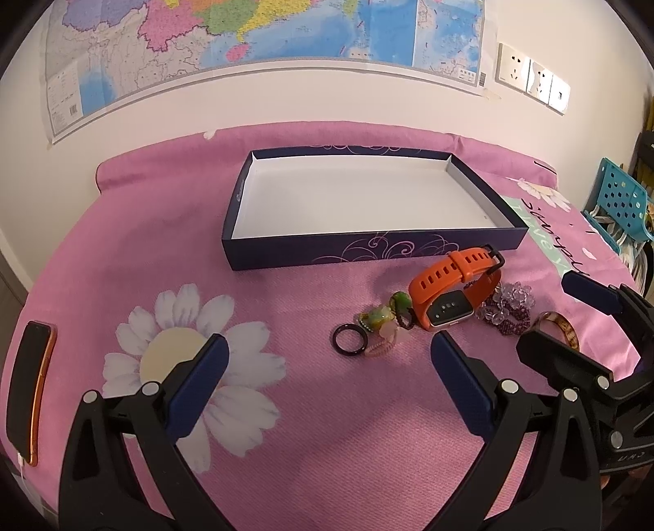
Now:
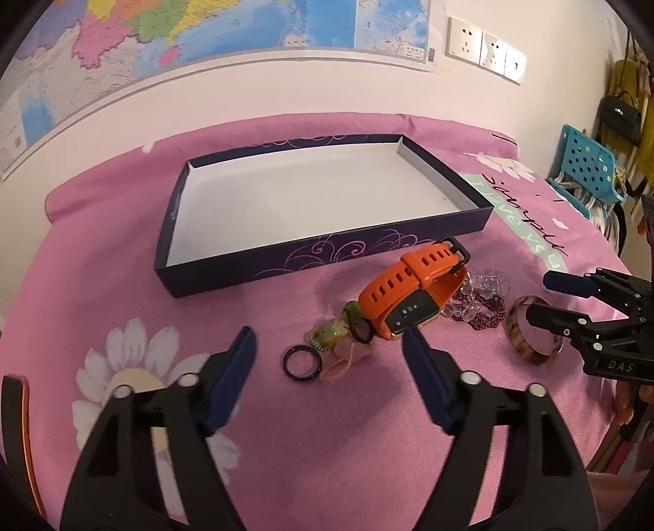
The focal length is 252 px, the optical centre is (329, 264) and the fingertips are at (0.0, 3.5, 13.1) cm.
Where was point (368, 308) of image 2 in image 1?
[416, 294]
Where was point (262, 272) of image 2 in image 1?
[321, 258]
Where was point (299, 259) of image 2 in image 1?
[355, 251]
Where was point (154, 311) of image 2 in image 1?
[211, 279]
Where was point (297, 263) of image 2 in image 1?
[353, 254]
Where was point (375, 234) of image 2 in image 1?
[424, 238]
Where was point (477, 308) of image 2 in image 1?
[505, 314]
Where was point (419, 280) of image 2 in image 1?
[462, 274]
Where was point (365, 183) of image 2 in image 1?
[415, 193]
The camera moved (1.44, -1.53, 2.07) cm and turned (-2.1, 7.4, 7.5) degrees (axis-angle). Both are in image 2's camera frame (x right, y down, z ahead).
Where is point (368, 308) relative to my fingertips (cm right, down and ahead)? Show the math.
Same point in image 1: (416, 294)
Lens distortion: small
Corrected for the turn = (416, 294) rotated by (2.1, -7.4, -7.5) degrees = (383, 275)
Parallax in y = 275 - 308 = -33 px
Pixels from centre = 275 - 264 = 11 px
Depth = (focal length * move down - pixels from centre * move ahead) / parallax = (252 * (-1.53) - 11 * 2.07) / (-33) = (-385.56 - 22.77) / (-33) = -408.33 / (-33) = 12.4 cm
Right of the camera = (x - centre x) * depth / focal length = (368 - 329) * 12.4 / 252 = 1.9 cm
Down from the camera = (y - centre y) * depth / focal length = (308 - 264) * 12.4 / 252 = 2.2 cm
Offset = (right, down, depth) - fingertips = (1.9, 2.2, 12.4) - (0.0, 3.5, 13.1) = (1.9, -1.3, -0.7) cm
If I closed now, would that point be between the fingertips? maybe
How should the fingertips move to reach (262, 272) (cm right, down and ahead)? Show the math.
Same point in image 1: (321, 258)
Lens distortion: small
Corrected for the turn = (321, 258) rotated by (2.1, -7.4, -7.5) degrees = (287, 252)
Parallax in x = 287 - 262 = 25 px
Pixels from centre = 287 - 329 = -42 px
Depth = (focal length * move right - pixels from centre * move ahead) / parallax = (252 * 1.44 - (-42) * 2.07) / 25 = (362.88 - (-86.94)) / 25 = 449.82 / 25 = 18.0 cm
Right of the camera = (x - centre x) * depth / focal length = (262 - 329) * 18.0 / 252 = -4.8 cm
Down from the camera = (y - centre y) * depth / focal length = (272 - 264) * 18.0 / 252 = 0.6 cm
Offset = (right, down, depth) - fingertips = (-4.8, 0.6, 18.0) - (0.0, 3.5, 13.1) = (-4.8, -2.9, 4.9) cm
If I closed now, would that point be between the fingertips? no
